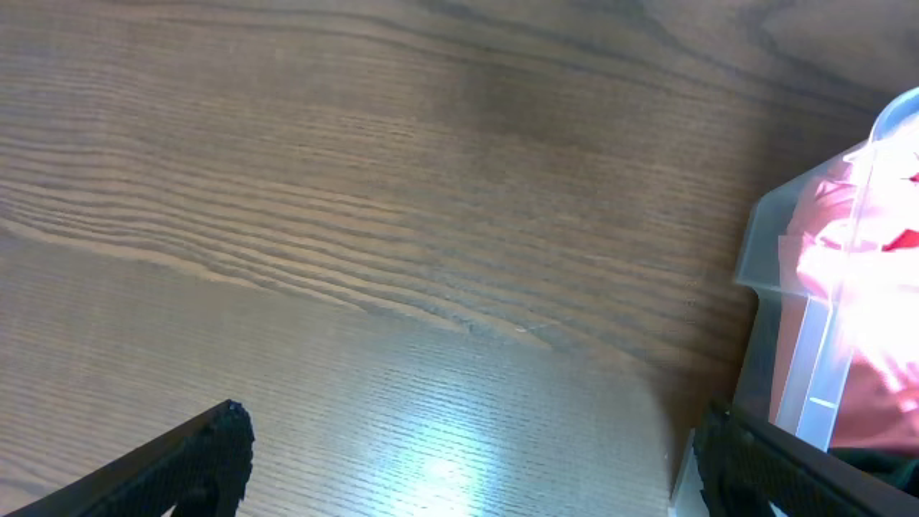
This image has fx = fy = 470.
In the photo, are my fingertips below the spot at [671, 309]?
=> Yes.
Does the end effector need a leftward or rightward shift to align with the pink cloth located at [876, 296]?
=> Right.
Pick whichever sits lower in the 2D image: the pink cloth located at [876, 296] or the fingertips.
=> The fingertips.
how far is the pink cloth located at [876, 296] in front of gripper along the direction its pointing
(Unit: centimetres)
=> About 11.6 cm.
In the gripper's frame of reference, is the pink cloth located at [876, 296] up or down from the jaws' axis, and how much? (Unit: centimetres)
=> 3.8 cm down.
